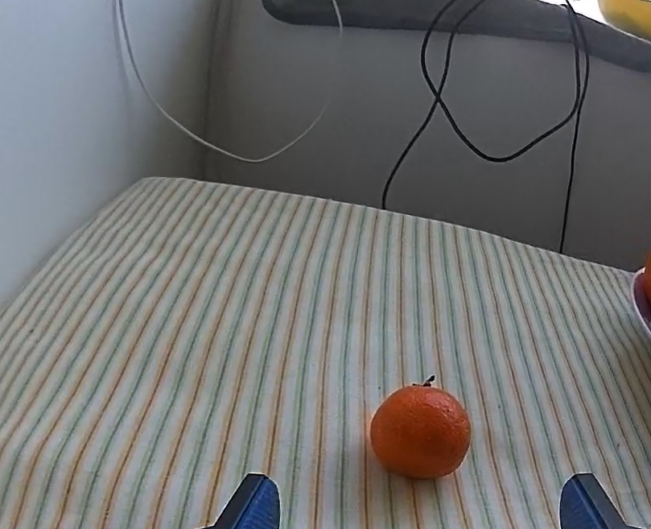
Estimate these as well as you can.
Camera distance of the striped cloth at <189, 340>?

Close to 22.7 cm.

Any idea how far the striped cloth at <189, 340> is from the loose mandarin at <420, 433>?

That's roughly 11.9 cm.

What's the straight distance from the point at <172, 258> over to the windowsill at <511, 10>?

I'd say 39.3 cm.

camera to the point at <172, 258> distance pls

Looks like 28.3 cm.

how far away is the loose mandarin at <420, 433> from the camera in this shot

Roughly 16.3 cm from the viewpoint.

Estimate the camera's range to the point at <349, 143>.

About 52.2 cm.

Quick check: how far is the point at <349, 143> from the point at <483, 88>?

Approximately 15.1 cm.

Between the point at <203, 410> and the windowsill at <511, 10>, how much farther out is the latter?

My estimate is 23.4 cm.

